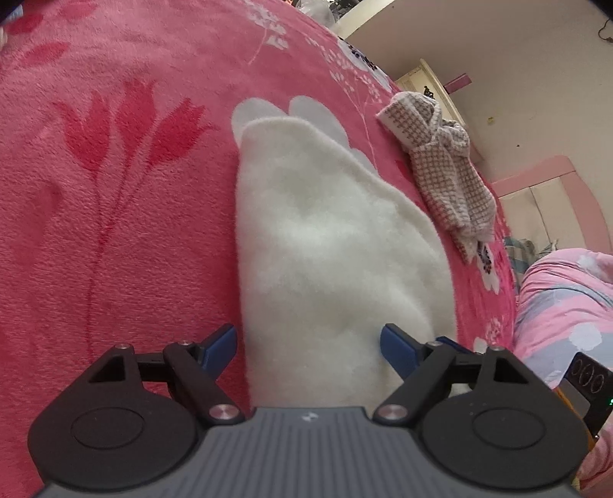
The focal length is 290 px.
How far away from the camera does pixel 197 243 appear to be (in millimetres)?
176

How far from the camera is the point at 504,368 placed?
0.073 m

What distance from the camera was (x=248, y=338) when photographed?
0.497 ft

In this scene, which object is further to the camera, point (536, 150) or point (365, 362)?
point (536, 150)

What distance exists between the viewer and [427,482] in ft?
0.124

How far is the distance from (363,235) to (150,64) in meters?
0.245

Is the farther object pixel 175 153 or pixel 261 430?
pixel 175 153

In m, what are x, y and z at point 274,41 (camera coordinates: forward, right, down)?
(0.332, -0.053, -0.329)

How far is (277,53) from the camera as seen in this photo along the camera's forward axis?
32.7cm

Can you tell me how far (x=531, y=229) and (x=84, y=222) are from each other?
59.20 inches

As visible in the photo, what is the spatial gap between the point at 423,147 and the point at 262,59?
12.91 inches

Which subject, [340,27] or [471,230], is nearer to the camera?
[471,230]

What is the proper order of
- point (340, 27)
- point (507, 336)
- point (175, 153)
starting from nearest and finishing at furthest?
point (175, 153) < point (507, 336) < point (340, 27)

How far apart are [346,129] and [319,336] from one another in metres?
0.328

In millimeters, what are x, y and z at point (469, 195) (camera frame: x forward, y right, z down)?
(591, 381, -157)

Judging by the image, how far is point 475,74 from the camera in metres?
1.250

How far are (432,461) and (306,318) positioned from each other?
0.108 metres

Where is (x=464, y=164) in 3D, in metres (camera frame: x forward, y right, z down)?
(0.574, 0.364, -0.228)

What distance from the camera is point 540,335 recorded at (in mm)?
582

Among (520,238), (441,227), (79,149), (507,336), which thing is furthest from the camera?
(520,238)

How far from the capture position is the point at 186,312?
0.156 metres

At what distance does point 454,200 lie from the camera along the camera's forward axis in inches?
19.01

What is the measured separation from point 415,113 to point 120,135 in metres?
0.508
